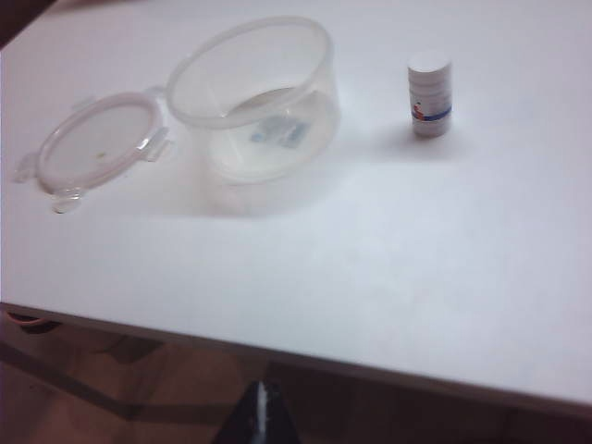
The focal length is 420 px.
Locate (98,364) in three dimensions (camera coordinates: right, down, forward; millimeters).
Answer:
(-570, 406, 1189)

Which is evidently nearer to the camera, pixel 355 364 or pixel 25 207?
pixel 355 364

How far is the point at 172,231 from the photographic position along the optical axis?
371mm

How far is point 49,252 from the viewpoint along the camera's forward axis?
1.311 ft

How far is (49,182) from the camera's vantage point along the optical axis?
1.527 ft

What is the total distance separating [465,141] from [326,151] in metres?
0.118

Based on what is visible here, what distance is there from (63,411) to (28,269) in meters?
0.949

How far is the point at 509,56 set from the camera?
39.3cm

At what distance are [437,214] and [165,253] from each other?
223 millimetres

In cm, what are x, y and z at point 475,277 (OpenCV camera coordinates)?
(11.1, 3.6, 26.8)

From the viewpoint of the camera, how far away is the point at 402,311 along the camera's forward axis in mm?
267

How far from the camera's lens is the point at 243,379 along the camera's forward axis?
41.00 inches

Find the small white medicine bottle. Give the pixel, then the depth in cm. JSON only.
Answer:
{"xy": [431, 95], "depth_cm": 32.7}

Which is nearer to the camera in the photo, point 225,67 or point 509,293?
point 509,293

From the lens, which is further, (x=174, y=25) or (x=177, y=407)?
(x=177, y=407)

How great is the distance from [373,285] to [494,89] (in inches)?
8.61

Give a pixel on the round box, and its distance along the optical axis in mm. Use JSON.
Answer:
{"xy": [251, 97], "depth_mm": 470}

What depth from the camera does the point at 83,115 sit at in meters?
0.541

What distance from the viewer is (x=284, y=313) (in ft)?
0.950
